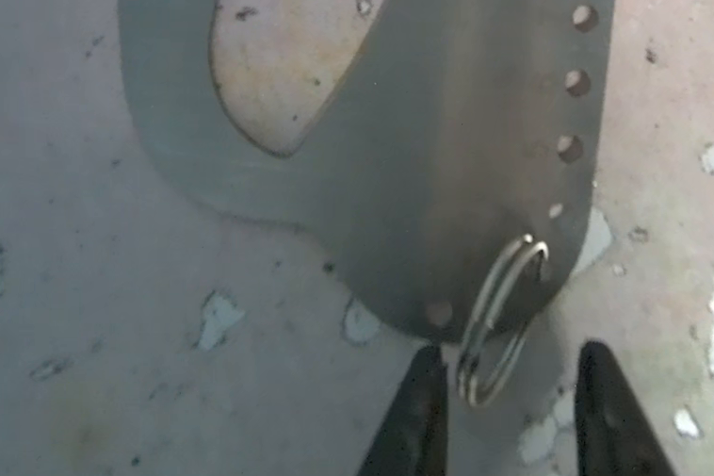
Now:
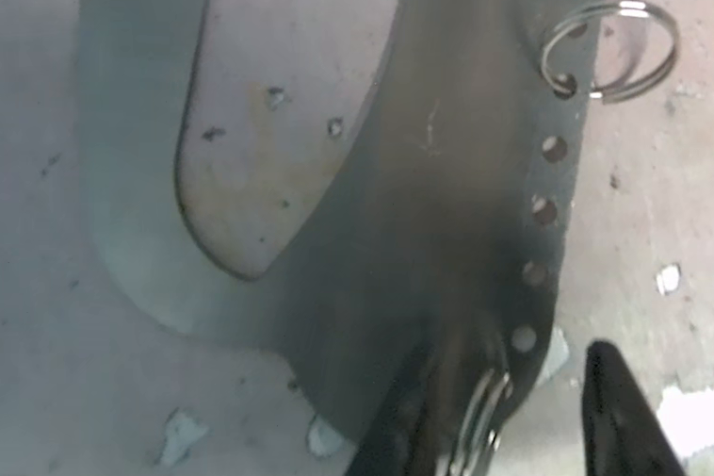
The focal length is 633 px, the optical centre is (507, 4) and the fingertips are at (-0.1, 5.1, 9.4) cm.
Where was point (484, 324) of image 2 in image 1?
[517, 210]
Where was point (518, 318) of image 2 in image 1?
[555, 197]
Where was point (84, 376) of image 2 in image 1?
[125, 255]
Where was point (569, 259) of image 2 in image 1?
[606, 136]
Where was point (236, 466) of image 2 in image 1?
[273, 351]
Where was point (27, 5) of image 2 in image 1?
out of view
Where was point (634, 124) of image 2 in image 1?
out of view
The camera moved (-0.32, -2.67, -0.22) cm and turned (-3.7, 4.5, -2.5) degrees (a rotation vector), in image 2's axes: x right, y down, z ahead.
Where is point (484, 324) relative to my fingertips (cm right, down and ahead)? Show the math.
Match in image 1: (517, 210)
Lens distortion: small
With the camera's turn undone = (517, 210) rotated by (3.7, -4.5, 2.5) degrees = (460, 165)
Shift in y = 165 - 324 = -159 px
Pixels from centre = 165 - 4 = 161 px
Depth = (focal length * move down - pixels from centre * move ahead) / shift = (633 * (-2.67) - 161 * (-0.22)) / (-159) = (-1690.11 - (-35.42)) / (-159) = -1654.69 / (-159) = 10.4 cm
Right of the camera ~ -0.4 cm
Down from the camera ~ 4.9 cm
From the fingertips = (right, down, depth) - fingertips = (-0.4, 4.9, 10.4) - (-0.1, 5.1, 9.4) = (-0.3, -0.2, 1.0) cm
Between the fingers? maybe
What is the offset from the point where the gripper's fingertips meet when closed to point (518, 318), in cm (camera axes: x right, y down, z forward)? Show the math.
Match in image 1: (555, 197)
Lens distortion: small
With the camera's turn undone = (555, 197) rotated by (3.7, -4.5, 2.5) degrees = (497, 154)
Shift in y = 154 - 318 = -164 px
Pixels from centre = 154 - 4 = 150 px
Depth = (focal length * move down - pixels from centre * move ahead) / shift = (633 * (-2.67) - 150 * (-0.22)) / (-164) = (-1690.11 - (-33)) / (-164) = -1657.11 / (-164) = 10.1 cm
Right of the camera ~ 0.2 cm
Down from the camera ~ 4.6 cm
From the fingertips = (right, down, depth) - fingertips = (0.2, 4.6, 10.1) - (-0.1, 5.1, 9.4) = (0.3, -0.5, 0.7) cm
Between the fingers? maybe
